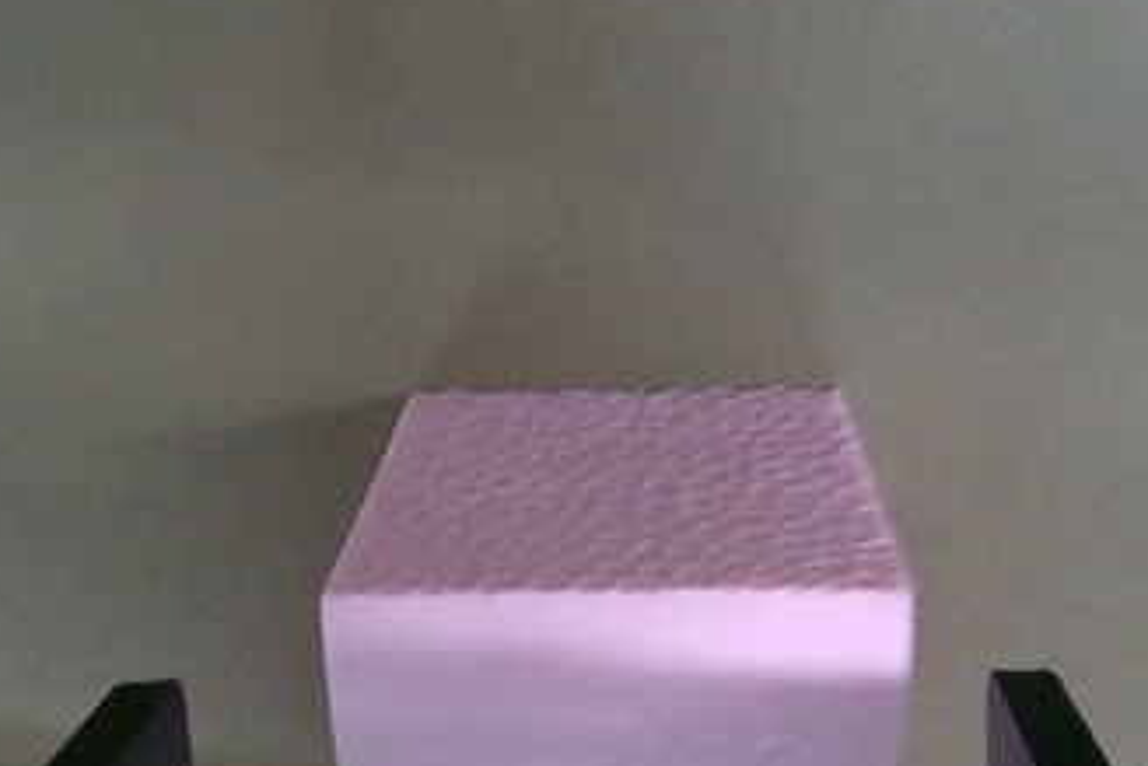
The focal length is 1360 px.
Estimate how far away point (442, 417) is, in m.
0.182
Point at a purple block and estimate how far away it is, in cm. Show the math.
Position in the image: (621, 613)
Edges: (334, 715), (901, 715)
Size in the image = 901 - 334 = 567 px
True size ≈ 5.5 cm
Distance from the camera = focal length * true size / size in the image = 1360 * 5.5 / 567 = 13.2 cm
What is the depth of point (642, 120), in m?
0.185
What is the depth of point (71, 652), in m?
0.201
